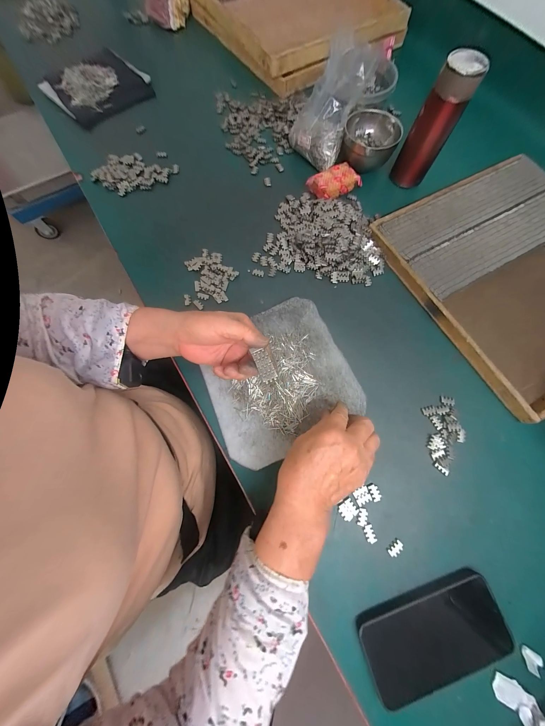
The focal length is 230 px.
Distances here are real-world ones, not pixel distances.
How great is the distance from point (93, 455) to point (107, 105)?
2.439ft

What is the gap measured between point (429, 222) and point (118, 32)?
1.020m

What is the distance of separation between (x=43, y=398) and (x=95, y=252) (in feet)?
5.021

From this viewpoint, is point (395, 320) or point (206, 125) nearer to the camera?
point (395, 320)

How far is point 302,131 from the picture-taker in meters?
0.454

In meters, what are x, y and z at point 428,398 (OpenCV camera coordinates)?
(0.237, 0.054, 0.353)

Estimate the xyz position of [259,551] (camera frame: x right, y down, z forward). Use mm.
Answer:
(-12, 174, 214)

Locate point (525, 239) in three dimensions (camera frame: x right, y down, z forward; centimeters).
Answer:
(45.9, -22.4, 42.3)

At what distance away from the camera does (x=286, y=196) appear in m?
0.461

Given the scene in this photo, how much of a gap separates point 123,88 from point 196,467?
853 millimetres

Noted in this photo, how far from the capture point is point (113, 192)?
45.6 cm

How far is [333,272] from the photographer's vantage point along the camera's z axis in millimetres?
409

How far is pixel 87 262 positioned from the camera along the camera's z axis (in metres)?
1.336

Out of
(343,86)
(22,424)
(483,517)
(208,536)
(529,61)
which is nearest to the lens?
(22,424)

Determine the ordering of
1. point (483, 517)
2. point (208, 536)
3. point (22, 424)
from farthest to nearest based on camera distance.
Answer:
1. point (208, 536)
2. point (483, 517)
3. point (22, 424)

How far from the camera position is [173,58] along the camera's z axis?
2.219 ft

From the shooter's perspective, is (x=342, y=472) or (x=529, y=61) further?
(x=529, y=61)

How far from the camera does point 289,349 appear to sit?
1.155ft

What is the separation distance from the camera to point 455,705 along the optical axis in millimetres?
256

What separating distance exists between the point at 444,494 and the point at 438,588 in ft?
0.346

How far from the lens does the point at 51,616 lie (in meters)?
0.130

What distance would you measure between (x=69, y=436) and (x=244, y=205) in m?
0.474

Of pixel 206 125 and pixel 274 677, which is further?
pixel 206 125
